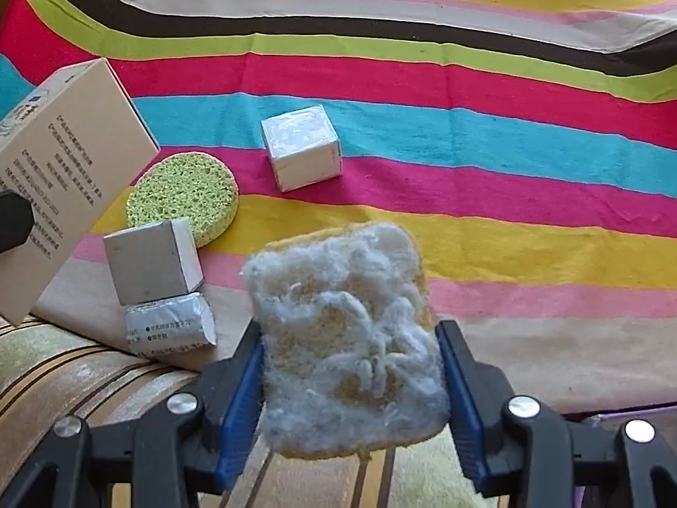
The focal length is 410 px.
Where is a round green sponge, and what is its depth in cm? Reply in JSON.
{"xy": [183, 197], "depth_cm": 24.6}
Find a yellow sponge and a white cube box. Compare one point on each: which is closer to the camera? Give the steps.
Yellow sponge: at (350, 339), depth ≈ 9.5 cm
White cube box: at (302, 147), depth ≈ 24.3 cm
Compare the depths: 9.5 < 24.3
Closer to the camera: yellow sponge
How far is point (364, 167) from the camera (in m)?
0.277
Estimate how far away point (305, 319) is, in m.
0.098
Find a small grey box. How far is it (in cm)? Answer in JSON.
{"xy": [155, 266], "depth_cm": 19.3}
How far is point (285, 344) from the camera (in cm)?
9.8
